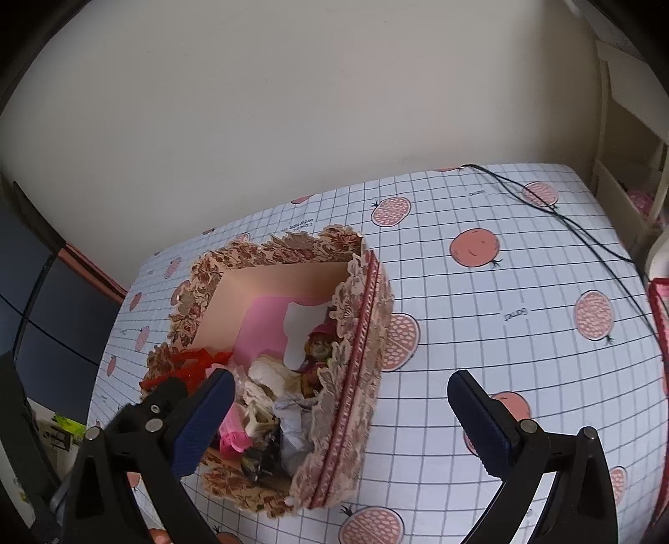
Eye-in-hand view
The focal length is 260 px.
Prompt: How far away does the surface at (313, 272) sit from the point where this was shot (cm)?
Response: approx. 29.4 centimeters

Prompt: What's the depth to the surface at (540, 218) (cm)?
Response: approx. 27.4 centimeters

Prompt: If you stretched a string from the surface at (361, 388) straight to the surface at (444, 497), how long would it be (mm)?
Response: approx. 141 millimeters

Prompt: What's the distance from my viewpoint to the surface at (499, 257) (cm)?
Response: approx. 27.5 centimeters

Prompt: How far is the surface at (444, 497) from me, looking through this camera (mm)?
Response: approx. 168 millimeters

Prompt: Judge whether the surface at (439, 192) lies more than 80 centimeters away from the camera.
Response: no

